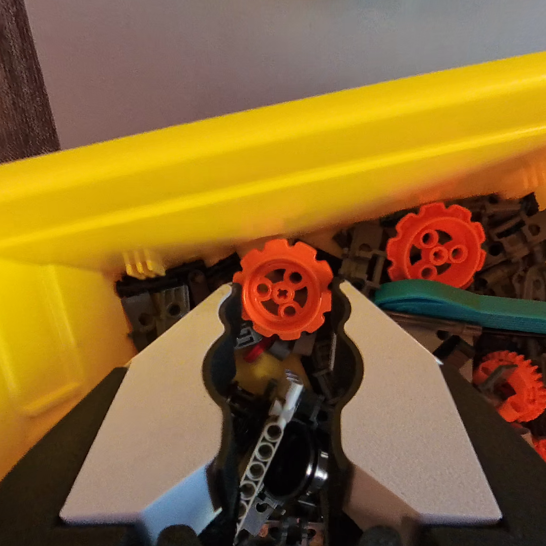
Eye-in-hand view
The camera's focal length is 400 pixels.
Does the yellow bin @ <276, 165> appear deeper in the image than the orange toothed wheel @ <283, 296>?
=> Nope.
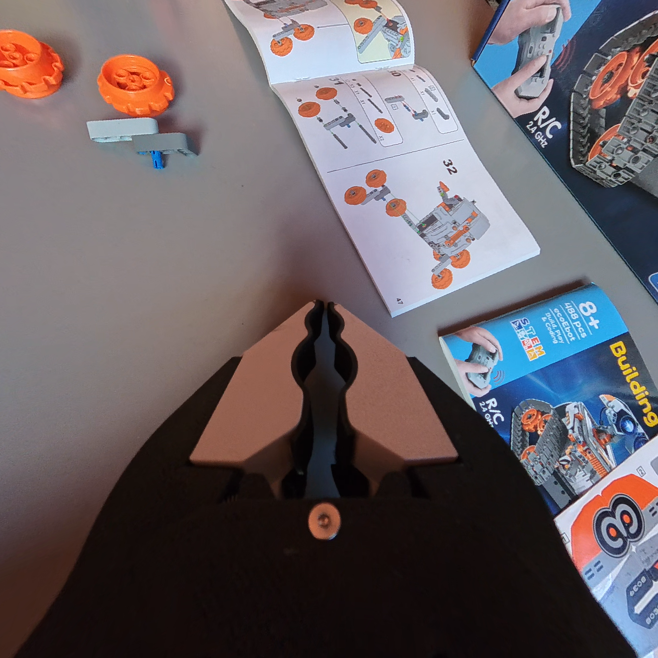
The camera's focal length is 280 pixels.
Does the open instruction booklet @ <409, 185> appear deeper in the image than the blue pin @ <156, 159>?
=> Yep.
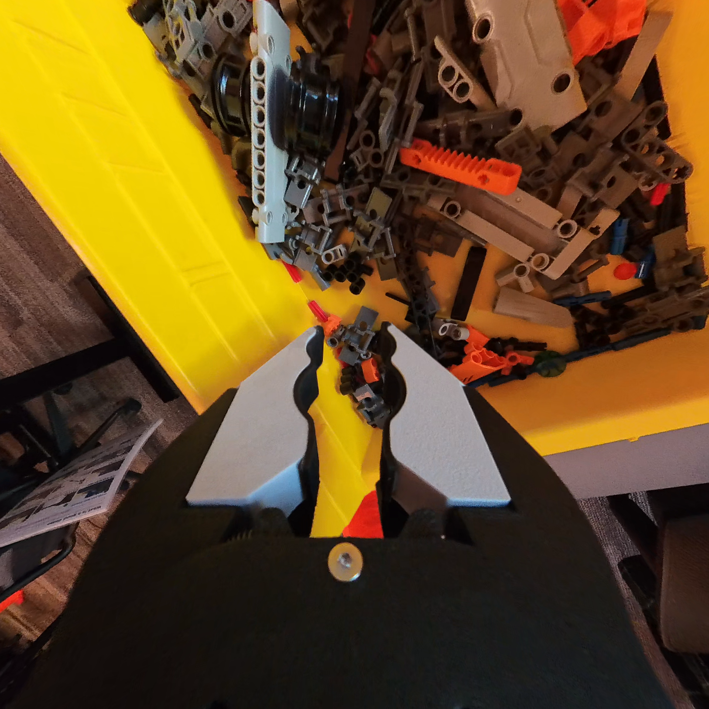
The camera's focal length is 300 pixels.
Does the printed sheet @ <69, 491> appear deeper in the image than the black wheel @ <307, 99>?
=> Yep.
